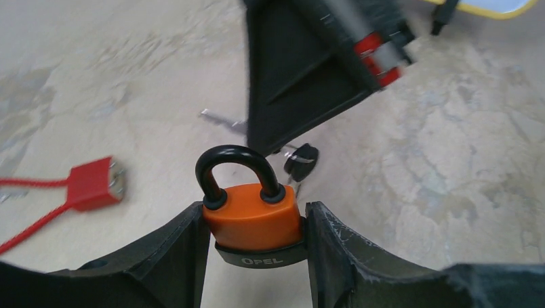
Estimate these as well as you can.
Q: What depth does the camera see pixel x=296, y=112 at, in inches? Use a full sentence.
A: Looking through the camera, pixel x=296, y=112 is about 5.8 in away.
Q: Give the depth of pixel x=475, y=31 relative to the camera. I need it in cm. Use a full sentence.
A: Seen from the camera, pixel x=475, y=31 lies at a depth of 32.2 cm.
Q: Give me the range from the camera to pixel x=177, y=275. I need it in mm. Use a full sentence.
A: Seen from the camera, pixel x=177, y=275 lies at a depth of 94 mm.
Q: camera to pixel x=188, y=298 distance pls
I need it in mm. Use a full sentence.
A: From where the picture was taken, pixel x=188, y=298 is about 106 mm away.
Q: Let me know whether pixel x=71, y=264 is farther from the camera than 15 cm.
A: Yes.
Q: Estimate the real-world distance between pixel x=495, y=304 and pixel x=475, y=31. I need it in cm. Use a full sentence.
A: From pixel x=495, y=304 to pixel x=475, y=31 it is 38.7 cm.
